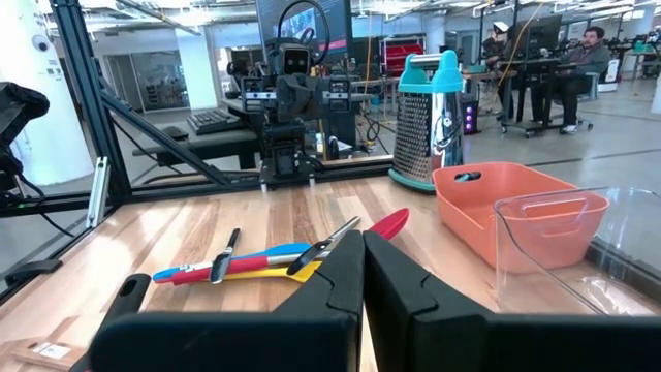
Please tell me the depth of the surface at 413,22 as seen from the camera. 4792 mm
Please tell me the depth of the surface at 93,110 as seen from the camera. 671 mm
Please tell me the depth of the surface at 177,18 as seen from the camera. 4464 mm
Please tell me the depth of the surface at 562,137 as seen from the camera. 4454 mm
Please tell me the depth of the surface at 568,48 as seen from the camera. 4332 mm
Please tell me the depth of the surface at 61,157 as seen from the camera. 3574 mm
